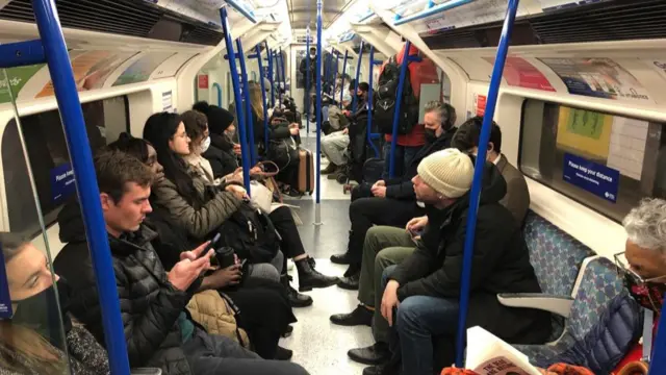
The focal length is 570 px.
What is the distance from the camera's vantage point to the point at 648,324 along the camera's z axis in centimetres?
188

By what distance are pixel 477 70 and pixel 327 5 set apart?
4.73 m

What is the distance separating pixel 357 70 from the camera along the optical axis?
9086 mm

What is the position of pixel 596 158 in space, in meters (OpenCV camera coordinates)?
(1.55, -0.17, 3.34)

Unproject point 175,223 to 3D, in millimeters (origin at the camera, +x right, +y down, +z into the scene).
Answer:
(-841, 192, 3039)

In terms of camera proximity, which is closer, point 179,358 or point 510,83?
point 179,358

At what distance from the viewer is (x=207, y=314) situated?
108 inches

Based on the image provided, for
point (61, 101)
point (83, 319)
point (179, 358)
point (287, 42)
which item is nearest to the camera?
point (61, 101)

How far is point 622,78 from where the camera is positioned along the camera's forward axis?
8.50 feet

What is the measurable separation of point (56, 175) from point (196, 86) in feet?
12.2

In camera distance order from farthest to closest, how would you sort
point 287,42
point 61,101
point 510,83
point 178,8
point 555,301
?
1. point 287,42
2. point 510,83
3. point 178,8
4. point 555,301
5. point 61,101

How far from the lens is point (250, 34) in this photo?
6.66 metres

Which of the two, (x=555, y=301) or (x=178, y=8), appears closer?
(x=555, y=301)

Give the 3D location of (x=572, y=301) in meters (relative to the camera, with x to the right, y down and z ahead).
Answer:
(1.12, 0.53, 2.66)

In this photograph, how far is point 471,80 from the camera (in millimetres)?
4789

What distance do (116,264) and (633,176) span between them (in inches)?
101

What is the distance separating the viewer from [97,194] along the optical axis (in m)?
1.14

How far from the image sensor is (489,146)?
11.4 feet

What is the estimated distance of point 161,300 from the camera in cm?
205

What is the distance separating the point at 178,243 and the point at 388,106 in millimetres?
3262

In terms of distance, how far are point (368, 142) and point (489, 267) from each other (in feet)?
16.8

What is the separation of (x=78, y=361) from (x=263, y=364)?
842 mm

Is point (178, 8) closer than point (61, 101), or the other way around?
point (61, 101)
